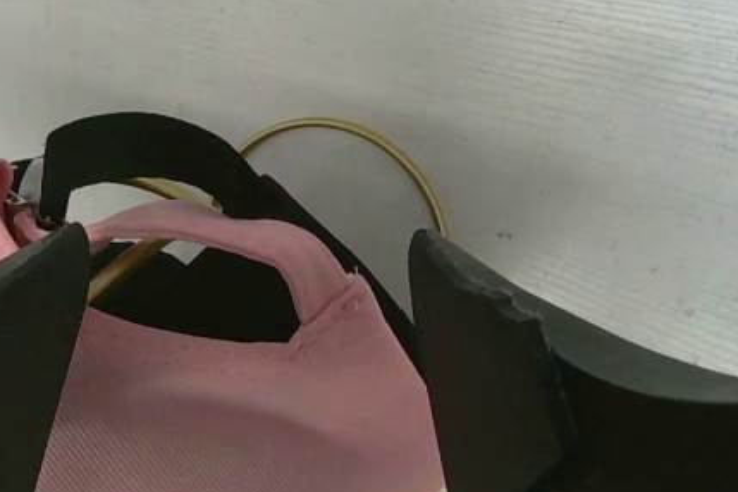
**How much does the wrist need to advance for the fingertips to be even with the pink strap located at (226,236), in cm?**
0.6 cm

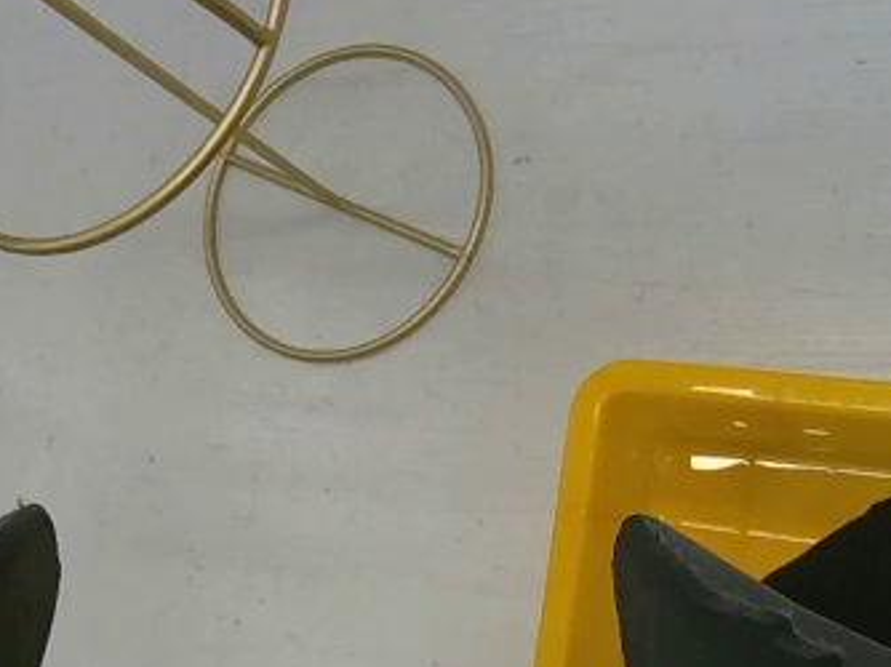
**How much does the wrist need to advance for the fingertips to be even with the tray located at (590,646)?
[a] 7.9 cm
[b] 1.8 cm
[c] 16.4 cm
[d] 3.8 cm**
a

